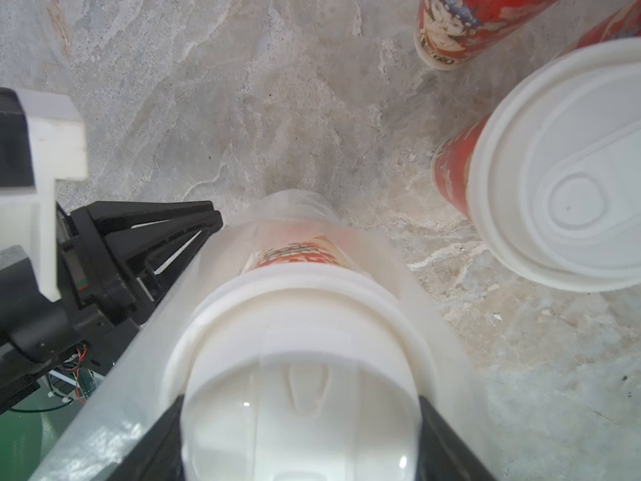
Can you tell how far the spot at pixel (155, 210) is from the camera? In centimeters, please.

20 cm

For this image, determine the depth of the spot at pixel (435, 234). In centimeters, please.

31 cm

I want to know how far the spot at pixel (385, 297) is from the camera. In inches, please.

3 in

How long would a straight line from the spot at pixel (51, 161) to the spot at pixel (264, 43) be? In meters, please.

0.23 m

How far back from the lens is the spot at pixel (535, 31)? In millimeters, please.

259 mm

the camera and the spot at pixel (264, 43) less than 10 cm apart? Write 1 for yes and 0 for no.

0

